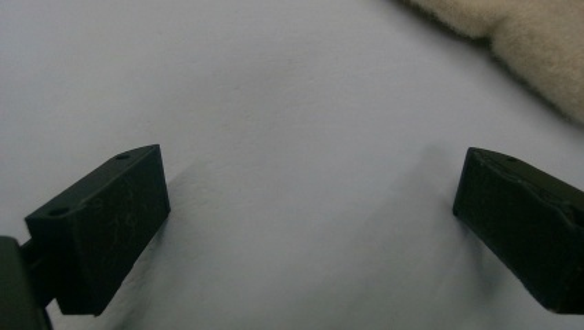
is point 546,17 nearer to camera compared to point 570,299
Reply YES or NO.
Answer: NO
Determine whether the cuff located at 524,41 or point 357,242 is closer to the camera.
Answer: point 357,242
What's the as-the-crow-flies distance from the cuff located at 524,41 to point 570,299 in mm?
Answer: 102 mm
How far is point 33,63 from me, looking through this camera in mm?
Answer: 119 mm
